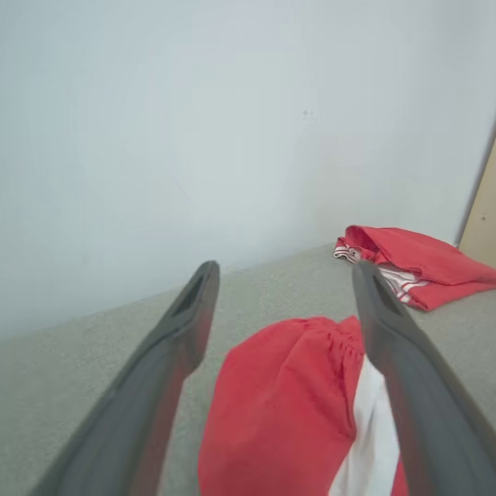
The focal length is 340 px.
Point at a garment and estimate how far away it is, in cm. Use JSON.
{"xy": [435, 276], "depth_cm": 44.3}
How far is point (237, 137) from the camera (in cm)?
53.8
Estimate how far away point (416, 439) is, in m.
0.07
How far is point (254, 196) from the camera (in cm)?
60.2
